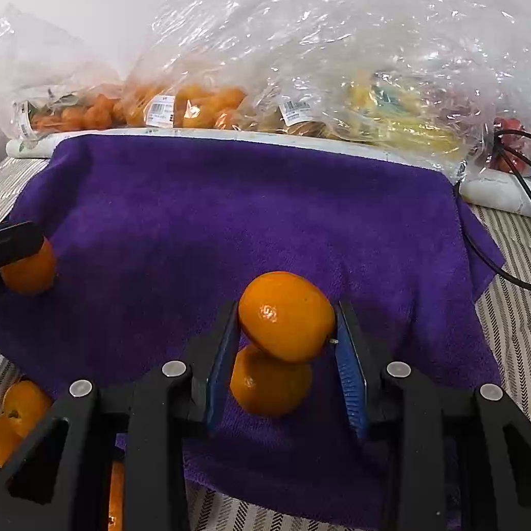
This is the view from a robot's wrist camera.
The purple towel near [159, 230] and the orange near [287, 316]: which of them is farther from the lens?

The purple towel.

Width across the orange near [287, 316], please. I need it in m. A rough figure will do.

0.03 m.

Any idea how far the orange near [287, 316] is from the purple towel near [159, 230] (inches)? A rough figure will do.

6 in.

